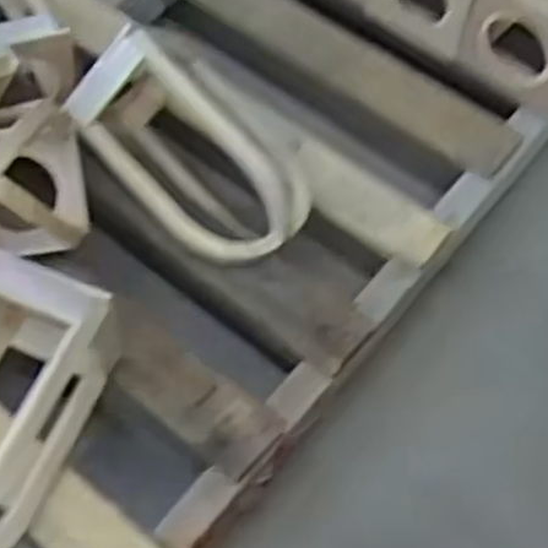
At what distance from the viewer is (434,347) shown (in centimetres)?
103.7

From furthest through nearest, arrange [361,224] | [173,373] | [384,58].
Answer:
[384,58] > [361,224] > [173,373]

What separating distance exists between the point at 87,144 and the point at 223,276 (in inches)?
7.76

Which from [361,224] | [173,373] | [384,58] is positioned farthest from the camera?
[384,58]

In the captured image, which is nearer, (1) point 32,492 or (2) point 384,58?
(1) point 32,492

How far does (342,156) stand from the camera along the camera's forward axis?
103.9cm

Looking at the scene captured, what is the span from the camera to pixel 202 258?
94.0 cm

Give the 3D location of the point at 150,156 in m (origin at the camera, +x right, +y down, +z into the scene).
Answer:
(-0.137, -0.130, 1.032)

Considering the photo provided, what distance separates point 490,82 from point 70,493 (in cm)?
64.2

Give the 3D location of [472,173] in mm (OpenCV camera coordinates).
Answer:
(217, -110, 1046)

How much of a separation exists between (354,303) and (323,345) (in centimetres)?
6.8

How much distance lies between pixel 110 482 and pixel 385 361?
32.1cm

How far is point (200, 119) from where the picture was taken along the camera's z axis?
0.953 m

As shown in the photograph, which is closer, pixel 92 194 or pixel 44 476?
pixel 44 476

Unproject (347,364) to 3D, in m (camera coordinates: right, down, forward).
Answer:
(0.072, 0.089, 0.933)

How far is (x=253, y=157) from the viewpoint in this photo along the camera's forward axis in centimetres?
92.8

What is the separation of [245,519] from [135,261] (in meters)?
0.328

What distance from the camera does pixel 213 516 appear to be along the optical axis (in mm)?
841

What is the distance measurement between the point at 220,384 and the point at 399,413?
0.218 metres

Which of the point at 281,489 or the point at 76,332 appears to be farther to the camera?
the point at 281,489

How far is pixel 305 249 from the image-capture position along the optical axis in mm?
1030

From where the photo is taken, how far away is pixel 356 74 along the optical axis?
1069 mm

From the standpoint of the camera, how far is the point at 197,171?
1.090 m
